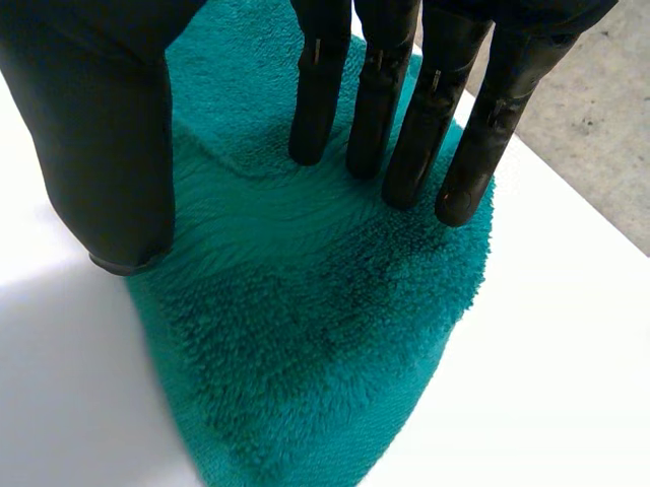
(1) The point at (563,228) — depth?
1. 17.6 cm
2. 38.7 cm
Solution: 2. 38.7 cm
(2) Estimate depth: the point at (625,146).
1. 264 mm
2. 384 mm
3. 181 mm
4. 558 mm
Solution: 4. 558 mm
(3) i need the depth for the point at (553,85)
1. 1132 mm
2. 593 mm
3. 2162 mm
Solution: 2. 593 mm
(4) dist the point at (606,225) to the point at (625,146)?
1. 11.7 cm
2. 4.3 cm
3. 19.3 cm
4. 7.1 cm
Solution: 1. 11.7 cm
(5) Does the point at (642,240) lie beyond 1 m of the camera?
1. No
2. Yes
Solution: 1. No
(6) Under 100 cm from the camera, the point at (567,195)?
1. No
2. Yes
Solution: 2. Yes
